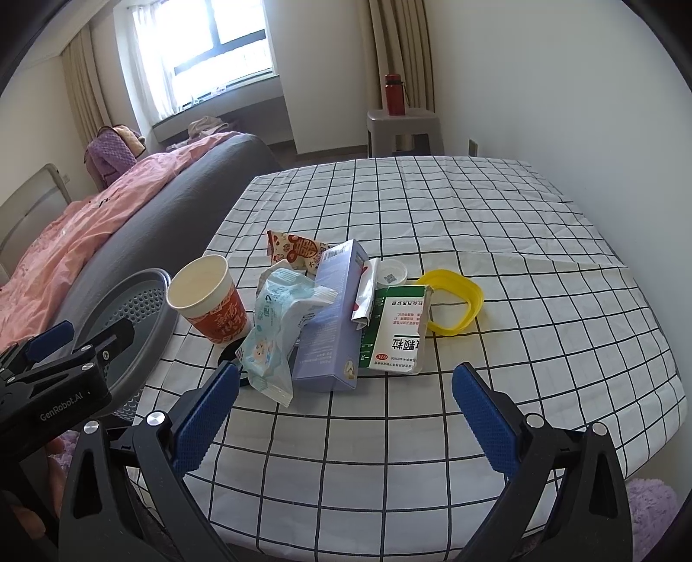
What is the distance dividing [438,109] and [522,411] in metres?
1.833

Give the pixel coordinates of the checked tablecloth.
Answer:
(433, 208)

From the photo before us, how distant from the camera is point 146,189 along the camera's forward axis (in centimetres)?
60.2

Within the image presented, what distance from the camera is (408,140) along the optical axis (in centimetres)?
105.8

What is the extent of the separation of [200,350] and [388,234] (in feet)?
0.925

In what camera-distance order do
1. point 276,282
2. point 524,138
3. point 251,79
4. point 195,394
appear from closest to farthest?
point 195,394, point 276,282, point 524,138, point 251,79

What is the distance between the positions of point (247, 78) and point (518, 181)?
2.627m

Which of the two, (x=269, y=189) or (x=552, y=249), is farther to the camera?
(x=269, y=189)

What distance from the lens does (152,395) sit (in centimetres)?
21.9

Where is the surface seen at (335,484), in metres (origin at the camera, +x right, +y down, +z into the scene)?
(-0.008, 0.146, 0.159)

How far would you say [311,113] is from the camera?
1.666 meters

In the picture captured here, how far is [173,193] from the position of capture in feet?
2.038

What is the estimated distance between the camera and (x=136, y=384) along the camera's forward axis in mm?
223

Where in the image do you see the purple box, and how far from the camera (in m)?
(335, 316), 0.217 m

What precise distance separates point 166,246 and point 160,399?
476 millimetres

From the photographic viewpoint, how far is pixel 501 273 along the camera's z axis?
0.924 ft

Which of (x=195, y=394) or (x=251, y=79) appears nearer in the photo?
(x=195, y=394)

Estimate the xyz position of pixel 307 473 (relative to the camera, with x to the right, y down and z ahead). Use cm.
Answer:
(-3.0, 14.1, 16.8)

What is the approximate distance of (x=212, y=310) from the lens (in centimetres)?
21.9
